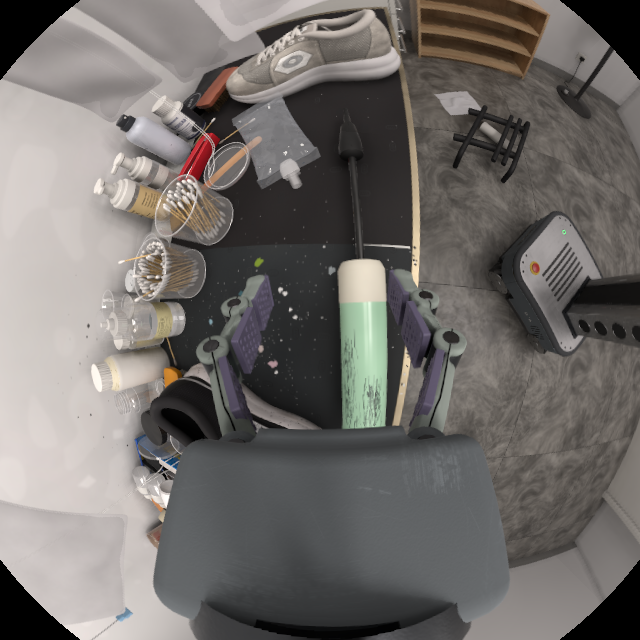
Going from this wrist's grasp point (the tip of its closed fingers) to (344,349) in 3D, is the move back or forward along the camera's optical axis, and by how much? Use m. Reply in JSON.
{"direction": "forward", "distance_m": 0.085}

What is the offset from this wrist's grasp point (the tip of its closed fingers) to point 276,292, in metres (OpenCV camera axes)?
(-0.057, -0.020, 0.142)

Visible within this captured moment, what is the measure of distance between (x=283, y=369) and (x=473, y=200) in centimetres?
107.4

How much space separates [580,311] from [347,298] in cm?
85.5

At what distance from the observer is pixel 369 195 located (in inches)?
9.58

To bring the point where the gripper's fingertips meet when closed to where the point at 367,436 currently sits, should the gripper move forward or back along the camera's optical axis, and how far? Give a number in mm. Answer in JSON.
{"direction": "back", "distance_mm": 86}

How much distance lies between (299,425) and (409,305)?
0.694 ft

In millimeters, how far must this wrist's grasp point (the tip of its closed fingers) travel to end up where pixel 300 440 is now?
97

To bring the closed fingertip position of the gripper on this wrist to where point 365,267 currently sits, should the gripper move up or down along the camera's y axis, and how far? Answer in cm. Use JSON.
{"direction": "up", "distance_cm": 3.4}

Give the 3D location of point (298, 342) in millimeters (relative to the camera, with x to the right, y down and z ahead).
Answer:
(-25, 26, 277)

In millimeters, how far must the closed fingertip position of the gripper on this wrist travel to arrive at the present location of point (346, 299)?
80

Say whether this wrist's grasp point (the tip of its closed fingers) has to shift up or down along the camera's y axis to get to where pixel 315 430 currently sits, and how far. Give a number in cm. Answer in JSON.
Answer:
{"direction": "down", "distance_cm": 4.0}

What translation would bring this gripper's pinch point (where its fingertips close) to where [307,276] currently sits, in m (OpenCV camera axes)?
(-0.020, -0.036, 0.130)

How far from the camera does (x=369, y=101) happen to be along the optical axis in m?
0.230

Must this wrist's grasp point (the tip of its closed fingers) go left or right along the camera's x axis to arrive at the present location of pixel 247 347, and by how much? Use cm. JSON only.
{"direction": "left", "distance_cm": 3.9}

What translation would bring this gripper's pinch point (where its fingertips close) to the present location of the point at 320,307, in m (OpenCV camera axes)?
(-0.005, -0.001, 0.128)

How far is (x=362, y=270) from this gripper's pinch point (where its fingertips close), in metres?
0.081

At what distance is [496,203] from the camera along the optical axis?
0.788 m

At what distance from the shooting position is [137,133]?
0.683 ft

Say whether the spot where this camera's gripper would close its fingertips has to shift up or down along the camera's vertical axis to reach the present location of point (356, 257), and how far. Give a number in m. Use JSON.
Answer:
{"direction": "up", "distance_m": 0.055}
